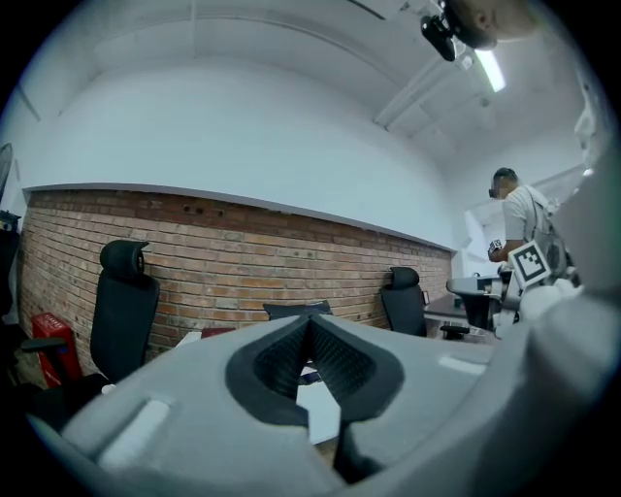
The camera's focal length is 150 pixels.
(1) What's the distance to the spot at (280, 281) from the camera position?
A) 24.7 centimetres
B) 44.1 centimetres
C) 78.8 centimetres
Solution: C
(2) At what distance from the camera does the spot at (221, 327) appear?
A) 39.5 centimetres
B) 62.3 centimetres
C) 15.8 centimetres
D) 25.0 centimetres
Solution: B
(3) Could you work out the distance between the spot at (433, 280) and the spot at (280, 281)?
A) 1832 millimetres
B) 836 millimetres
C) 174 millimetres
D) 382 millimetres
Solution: A
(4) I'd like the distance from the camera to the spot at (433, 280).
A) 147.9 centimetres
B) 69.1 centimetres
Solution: A
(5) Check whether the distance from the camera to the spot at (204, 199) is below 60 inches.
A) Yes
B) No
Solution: A
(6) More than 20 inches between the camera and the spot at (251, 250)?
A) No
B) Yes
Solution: B
